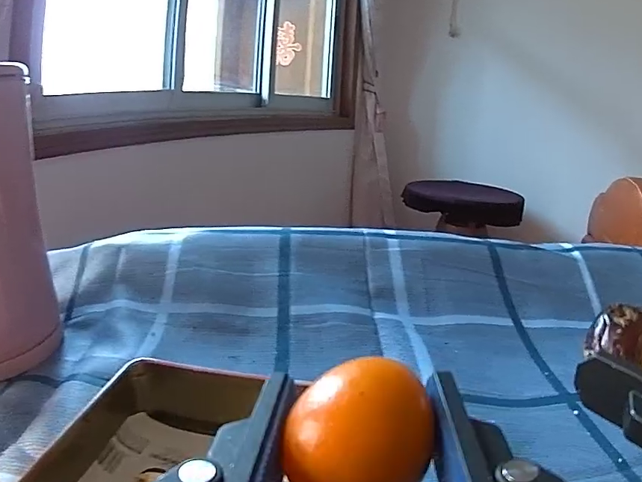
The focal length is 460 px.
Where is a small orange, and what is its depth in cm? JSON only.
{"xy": [357, 441], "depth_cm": 8.8}
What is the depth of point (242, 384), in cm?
23.1
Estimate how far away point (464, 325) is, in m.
0.378
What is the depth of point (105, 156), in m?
1.067
